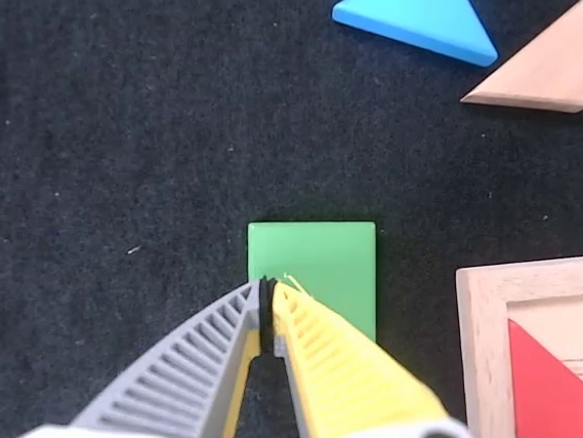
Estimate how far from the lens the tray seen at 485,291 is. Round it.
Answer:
13 cm
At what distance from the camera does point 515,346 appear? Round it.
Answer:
13 cm
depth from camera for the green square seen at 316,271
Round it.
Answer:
13 cm
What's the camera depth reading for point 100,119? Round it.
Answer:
13 cm
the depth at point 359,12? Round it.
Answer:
13 cm
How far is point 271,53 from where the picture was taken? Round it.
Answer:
13 cm
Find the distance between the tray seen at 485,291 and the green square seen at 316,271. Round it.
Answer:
5 cm
